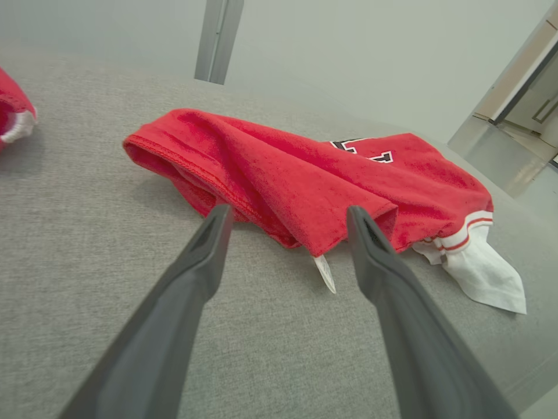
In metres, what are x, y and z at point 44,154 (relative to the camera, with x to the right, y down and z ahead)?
(-0.170, -0.040, 0.201)

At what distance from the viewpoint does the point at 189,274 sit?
3.04 inches

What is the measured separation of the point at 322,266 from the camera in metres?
0.200

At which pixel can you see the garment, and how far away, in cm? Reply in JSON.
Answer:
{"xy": [288, 174], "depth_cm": 19.0}

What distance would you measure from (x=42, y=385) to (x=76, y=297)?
0.041 meters

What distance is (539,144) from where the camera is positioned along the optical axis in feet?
11.105

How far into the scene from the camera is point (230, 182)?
0.194 m

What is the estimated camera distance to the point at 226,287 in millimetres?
184

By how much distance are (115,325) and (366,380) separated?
0.509 feet

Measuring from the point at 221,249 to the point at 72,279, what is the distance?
11.7cm

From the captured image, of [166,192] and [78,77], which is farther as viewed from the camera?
[78,77]

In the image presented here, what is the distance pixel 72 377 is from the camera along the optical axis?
0.130 m

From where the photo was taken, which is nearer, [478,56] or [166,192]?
[166,192]

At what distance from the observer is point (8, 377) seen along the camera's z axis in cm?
12.1

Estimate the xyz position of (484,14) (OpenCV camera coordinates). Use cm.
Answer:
(61.7, -58.4, 80.0)

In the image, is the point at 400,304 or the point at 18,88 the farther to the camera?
the point at 18,88

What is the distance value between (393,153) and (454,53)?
82.3 centimetres

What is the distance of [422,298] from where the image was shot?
69mm
